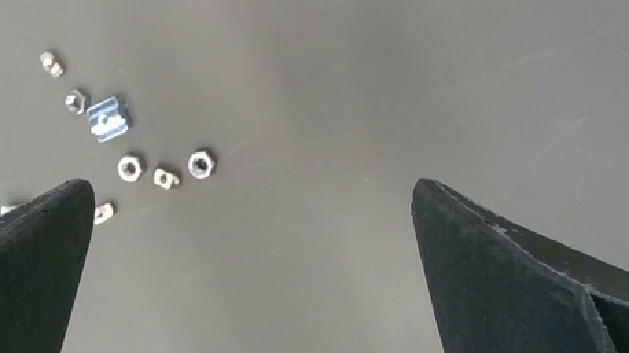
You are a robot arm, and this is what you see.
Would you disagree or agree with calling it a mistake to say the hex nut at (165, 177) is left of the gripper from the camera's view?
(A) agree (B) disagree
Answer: B
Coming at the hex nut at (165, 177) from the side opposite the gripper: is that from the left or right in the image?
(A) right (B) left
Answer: B
